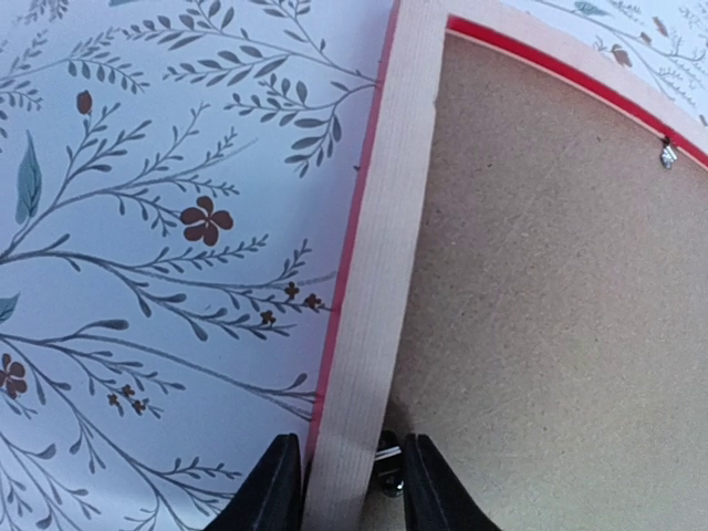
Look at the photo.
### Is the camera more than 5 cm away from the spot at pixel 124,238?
yes

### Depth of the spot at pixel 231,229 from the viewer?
The estimated depth of the spot at pixel 231,229 from the camera is 10.3 cm.

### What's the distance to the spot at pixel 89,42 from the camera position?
Along the camera's viewing axis, the spot at pixel 89,42 is 9.9 cm out.

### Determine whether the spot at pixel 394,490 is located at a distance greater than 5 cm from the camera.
yes

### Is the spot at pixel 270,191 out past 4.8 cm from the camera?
yes

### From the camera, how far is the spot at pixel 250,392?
Measured from the camera, the spot at pixel 250,392 is 10.1 cm away.

